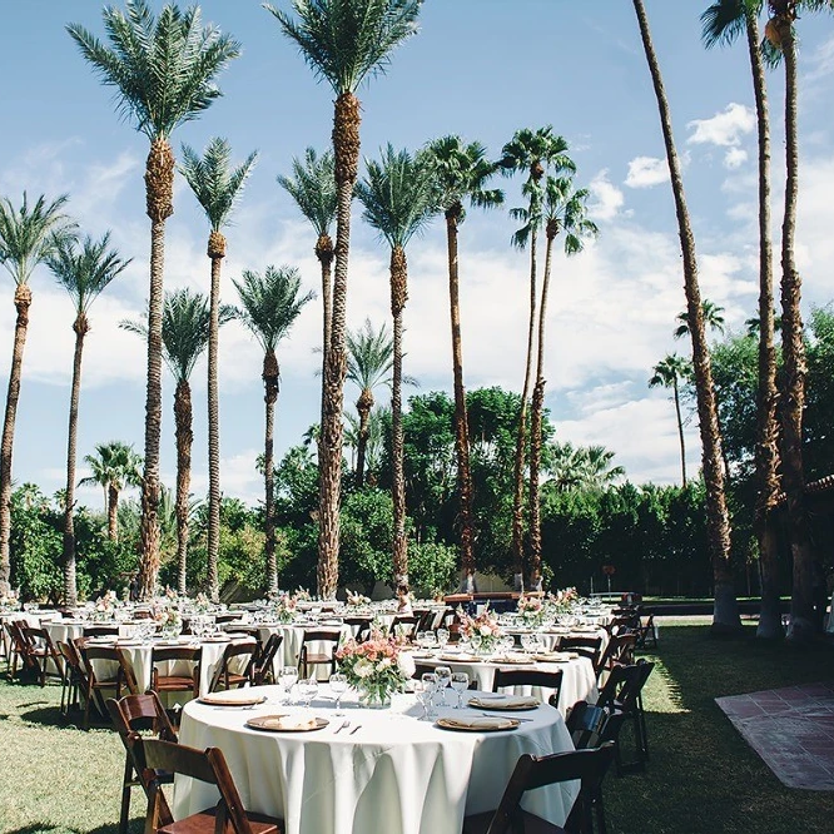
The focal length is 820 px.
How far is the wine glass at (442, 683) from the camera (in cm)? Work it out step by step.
Endpoints: (443, 666), (443, 706)
True span ≈ 23.0 cm
Span in pixels = 706 − 666 = 40 px
Distance = focal length × true span / span in pixels = 820 × 23.0 / 40 = 471.5 cm
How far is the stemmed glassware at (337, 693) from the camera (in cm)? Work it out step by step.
Endpoints: (333, 673), (340, 708)
True span ≈ 22.9 cm
Span in pixels = √((340 − 333)² + (708 − 673)²) = 36 px
Distance = focal length × true span / span in pixels = 820 × 22.9 / 36 = 521.6 cm
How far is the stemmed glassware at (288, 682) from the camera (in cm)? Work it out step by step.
Endpoints: (292, 666), (284, 702)
True span ≈ 23.7 cm
Span in pixels = √((292 − 284)² + (702 − 666)²) = 37 px
Distance = focal length × true span / span in pixels = 820 × 23.7 / 37 = 525.2 cm
